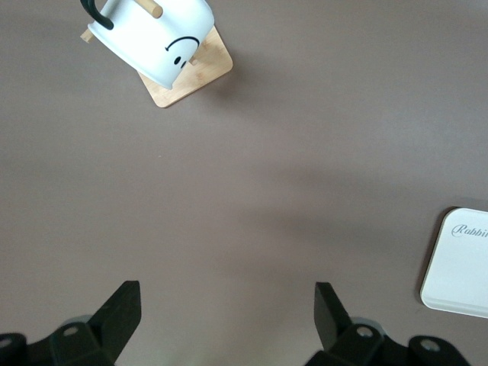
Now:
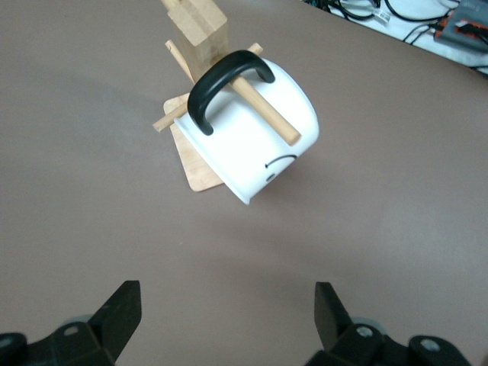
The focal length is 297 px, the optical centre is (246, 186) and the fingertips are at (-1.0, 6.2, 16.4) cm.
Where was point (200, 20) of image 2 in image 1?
out of view
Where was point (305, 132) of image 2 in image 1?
[191, 13]
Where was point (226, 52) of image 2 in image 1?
out of view
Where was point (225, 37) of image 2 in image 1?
out of view
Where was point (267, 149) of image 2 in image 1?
[160, 33]
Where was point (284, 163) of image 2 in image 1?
[184, 45]
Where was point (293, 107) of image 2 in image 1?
out of view
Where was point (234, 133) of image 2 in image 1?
[130, 24]
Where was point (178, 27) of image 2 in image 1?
out of view
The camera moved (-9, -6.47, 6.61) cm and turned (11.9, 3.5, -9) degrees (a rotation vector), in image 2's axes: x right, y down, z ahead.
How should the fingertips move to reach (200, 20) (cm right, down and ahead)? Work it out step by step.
In image 1: out of view, so can't triangulate
Depth by eye ≈ 16.4 cm
Right of the camera = (x - centre x) · depth / focal length = (200 - 246) · 16.4 / 297 = -2.5 cm
Down from the camera = (y - centre y) · depth / focal length = (20 - 186) · 16.4 / 297 = -9.2 cm
From the fingertips = (right, down, depth) - fingertips = (-2.5, -9.2, 16.4) - (-1.0, 6.2, 16.4) = (-1.5, -15.4, 0.0) cm
Between the fingers? no
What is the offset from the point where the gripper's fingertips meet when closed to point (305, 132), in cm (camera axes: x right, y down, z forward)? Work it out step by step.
In image 1: (191, 13)
Lens distortion: small
With the camera's turn undone = (191, 13) rotated by (-11.9, -3.5, 9) degrees = (199, 79)
Shift in x = 199 - 305 = -106 px
Pixels from centre = 199 - 246 = -47 px
Depth = (focal length · move right - pixels from centre · move ahead) / shift = (297 · (-9) - (-47) · 6.61) / (-106) = (-2673 - (-310.67)) / (-106) = -2362.33 / (-106) = 22.3 cm
Right of the camera = (x - centre x) · depth / focal length = (305 - 246) · 22.3 / 297 = 4.4 cm
Down from the camera = (y - centre y) · depth / focal length = (132 - 186) · 22.3 / 297 = -4.1 cm
From the fingertips = (right, down, depth) - fingertips = (4.4, -4.1, 22.3) - (-1.0, 6.2, 16.4) = (5.4, -10.3, 5.9) cm
Between the fingers? no
